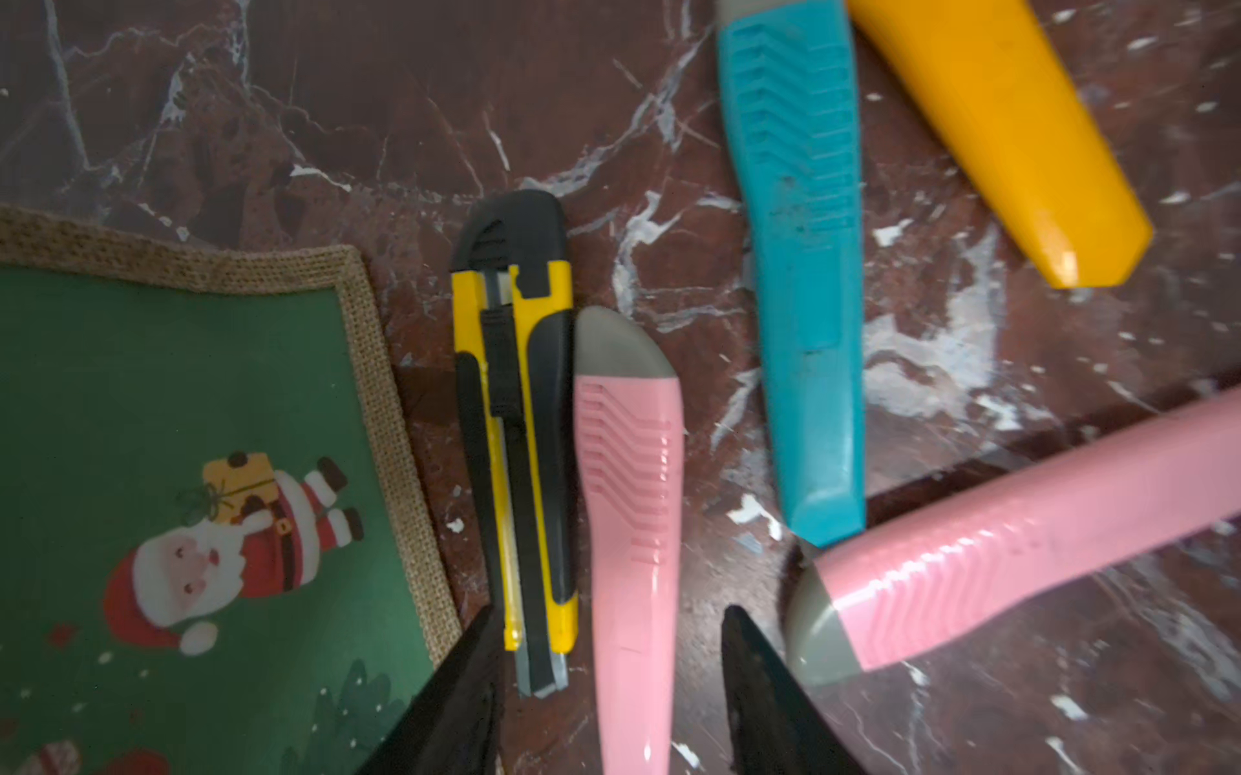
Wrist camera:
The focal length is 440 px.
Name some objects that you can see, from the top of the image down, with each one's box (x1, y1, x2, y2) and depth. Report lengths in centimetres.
teal utility knife: [717, 0, 865, 547], 11.4 cm
yellow black utility knife: [452, 191, 578, 698], 13.3 cm
green Christmas placemat: [0, 209, 460, 775], 12.4 cm
pink utility knife: [573, 307, 684, 775], 13.3 cm
pink utility knife: [785, 388, 1241, 685], 12.1 cm

